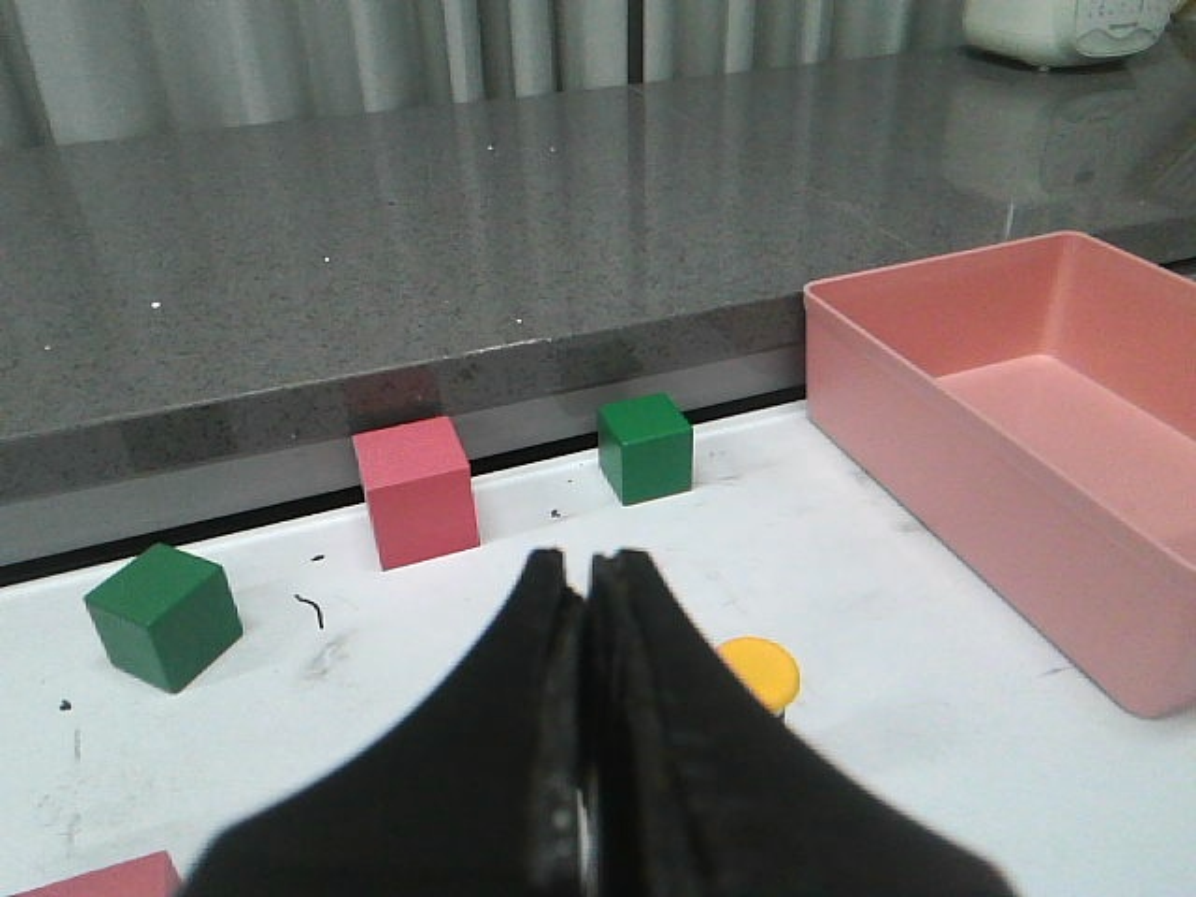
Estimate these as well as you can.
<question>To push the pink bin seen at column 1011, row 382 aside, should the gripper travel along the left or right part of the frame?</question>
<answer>Right.</answer>
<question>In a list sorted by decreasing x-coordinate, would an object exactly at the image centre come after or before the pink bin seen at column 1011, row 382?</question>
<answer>After.</answer>
